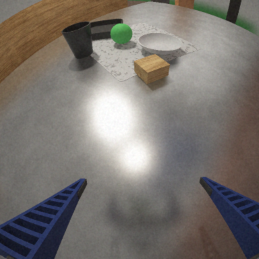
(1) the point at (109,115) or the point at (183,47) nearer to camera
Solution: point at (109,115)
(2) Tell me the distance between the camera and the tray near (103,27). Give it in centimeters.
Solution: 40.6
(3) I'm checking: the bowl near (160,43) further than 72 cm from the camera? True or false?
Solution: false
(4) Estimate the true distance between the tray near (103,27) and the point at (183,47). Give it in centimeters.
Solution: 28.9
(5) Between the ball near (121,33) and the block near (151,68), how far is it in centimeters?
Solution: 14.9
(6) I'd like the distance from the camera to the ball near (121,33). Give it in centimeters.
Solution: 28.4
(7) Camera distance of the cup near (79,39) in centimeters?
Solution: 25.6
